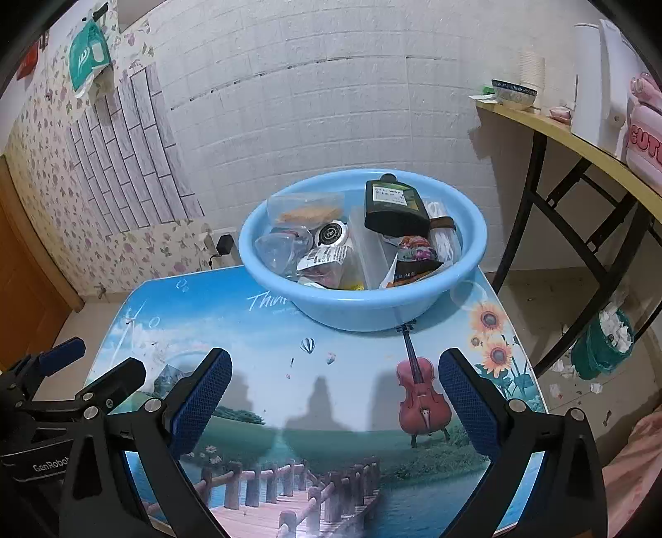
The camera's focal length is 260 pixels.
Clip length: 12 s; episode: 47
[request] Does the spot at x=332, y=233 appear closer to the camera than the light blue plastic basin at x=355, y=308 in this picture? Return a boolean.
[reply] False
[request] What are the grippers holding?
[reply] The grippers aren't holding anything.
[request] Range to the dark flat bottle at x=393, y=204? Answer in a sentence.
[reply] The camera is 21.6 cm from the dark flat bottle at x=393, y=204.
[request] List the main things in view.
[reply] Table, basin of items, side table, trash bin, hanging bag, robot grippers
[request] Based on this photo, what's the distance between the dark flat bottle at x=393, y=204 and the light blue plastic basin at x=355, y=308? Tell me briefly.
[reply] Just about 10.8 cm.
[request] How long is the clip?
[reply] 12 seconds
[request] Depth of the spot at x=356, y=187 from the viewer? Answer in a sentence.
[reply] I'd estimate 34.0 cm.
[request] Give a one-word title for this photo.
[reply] Robotics
